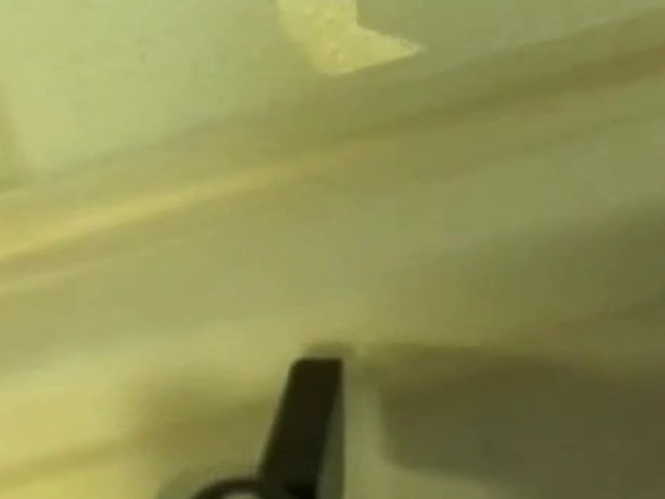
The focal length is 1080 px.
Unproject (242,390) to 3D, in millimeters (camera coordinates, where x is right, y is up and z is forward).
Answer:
(-14, -22, 167)

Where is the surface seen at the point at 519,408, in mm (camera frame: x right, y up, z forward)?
(29, -24, 164)

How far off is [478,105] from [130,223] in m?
0.058

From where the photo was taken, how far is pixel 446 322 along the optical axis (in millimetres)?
162

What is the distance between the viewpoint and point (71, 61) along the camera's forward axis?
0.787 feet

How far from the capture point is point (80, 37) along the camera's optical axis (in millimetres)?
238

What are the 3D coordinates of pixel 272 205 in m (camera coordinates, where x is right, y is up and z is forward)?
(-0.009, 0.007, 0.169)

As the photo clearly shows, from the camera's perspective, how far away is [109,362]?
0.169 meters

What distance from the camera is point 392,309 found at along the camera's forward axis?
0.162 m

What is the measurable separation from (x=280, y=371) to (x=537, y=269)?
0.137 feet

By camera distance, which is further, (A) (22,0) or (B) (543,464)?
(A) (22,0)

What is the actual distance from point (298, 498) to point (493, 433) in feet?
0.164

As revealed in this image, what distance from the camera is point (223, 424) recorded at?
0.169m

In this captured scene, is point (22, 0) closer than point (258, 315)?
No

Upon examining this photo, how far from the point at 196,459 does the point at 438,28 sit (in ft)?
0.353

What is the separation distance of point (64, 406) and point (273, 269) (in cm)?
3.9

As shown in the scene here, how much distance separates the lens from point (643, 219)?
15.5cm

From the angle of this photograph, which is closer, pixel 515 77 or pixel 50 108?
pixel 515 77

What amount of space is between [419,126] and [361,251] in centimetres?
2.4

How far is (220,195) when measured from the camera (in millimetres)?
174

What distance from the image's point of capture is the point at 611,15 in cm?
22.4
